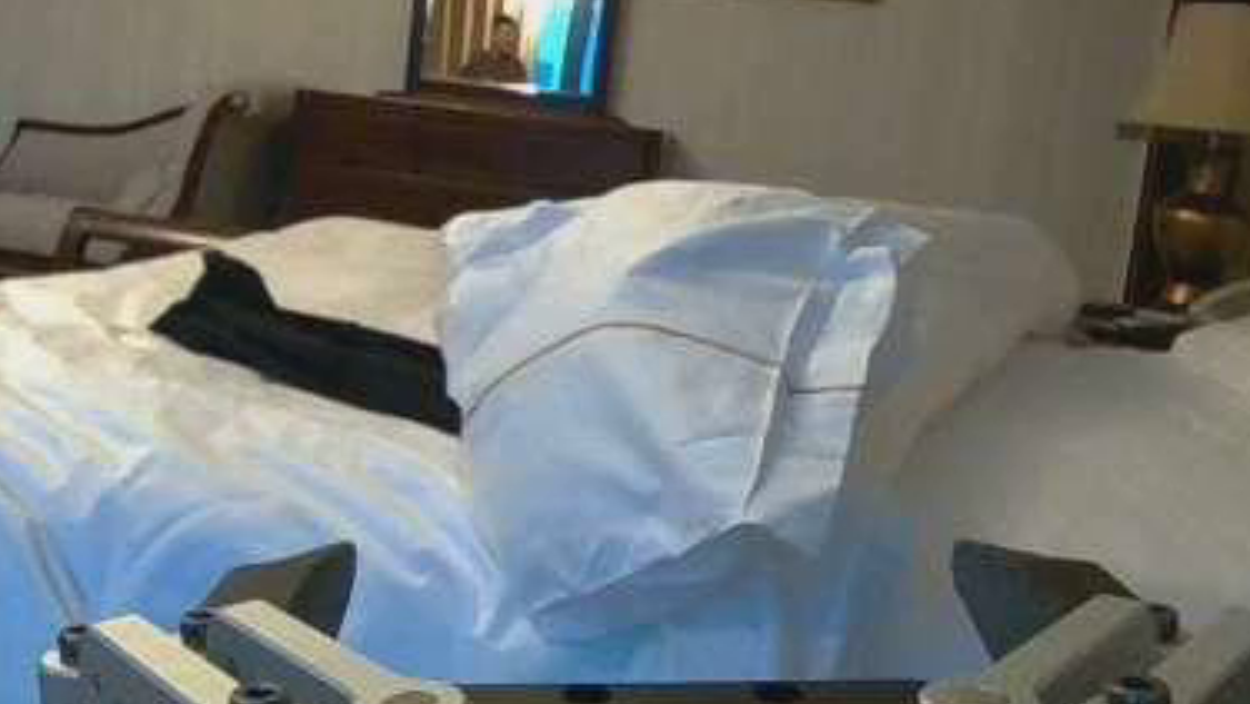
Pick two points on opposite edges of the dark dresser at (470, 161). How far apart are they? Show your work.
Actual size ≈ 112.4 cm
Endpoints: (293, 153), (656, 171)
Apparent size = √((656 − 293)² + (171 − 153)²) = 363 px
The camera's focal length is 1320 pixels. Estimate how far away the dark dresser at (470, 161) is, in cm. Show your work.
Distance from the camera = focal length × actual size / apparent size = 1320 × 112.4 / 363 = 408.7 cm
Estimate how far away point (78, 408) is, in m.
1.040
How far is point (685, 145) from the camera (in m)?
4.422
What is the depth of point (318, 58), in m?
4.545
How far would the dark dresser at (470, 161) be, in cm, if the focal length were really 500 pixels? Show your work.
Distance from the camera = focal length × actual size / apparent size = 500 × 112.4 / 363 = 154.8 cm
